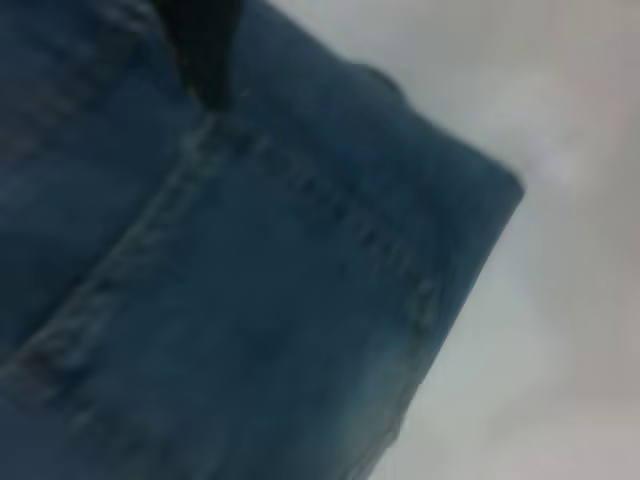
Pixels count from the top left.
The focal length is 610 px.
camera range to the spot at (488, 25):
12.5 inches
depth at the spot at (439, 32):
12.1 inches
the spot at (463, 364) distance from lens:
12.2 inches
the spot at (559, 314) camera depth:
13.1 inches
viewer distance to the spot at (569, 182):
13.2 inches
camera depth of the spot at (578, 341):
13.3 inches
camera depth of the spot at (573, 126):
13.2 inches
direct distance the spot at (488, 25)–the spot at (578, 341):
7.0 inches
